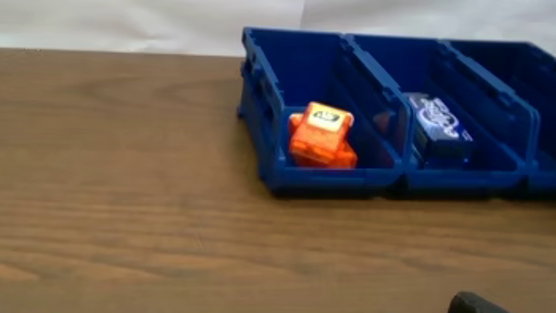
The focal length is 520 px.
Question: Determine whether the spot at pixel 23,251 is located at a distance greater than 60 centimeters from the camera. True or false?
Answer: False.

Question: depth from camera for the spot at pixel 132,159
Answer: 41.9 centimeters, roughly.

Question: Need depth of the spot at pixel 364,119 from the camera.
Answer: I'd say 44.6 centimeters.

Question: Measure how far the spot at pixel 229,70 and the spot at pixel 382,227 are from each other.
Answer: roughly 27.7 centimeters

